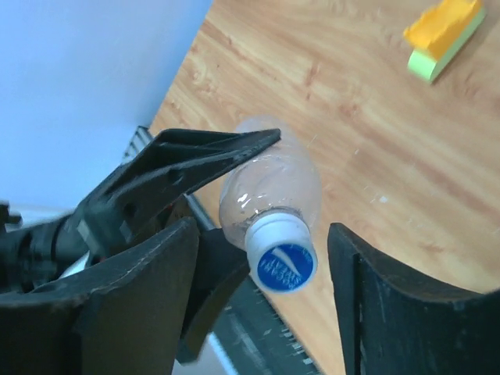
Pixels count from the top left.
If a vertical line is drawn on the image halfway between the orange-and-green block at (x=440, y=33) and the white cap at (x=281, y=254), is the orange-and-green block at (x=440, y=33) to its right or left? Right
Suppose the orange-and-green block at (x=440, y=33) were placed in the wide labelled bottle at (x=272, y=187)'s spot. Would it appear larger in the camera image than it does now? Yes
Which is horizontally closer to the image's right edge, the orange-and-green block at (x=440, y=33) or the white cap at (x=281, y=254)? The orange-and-green block
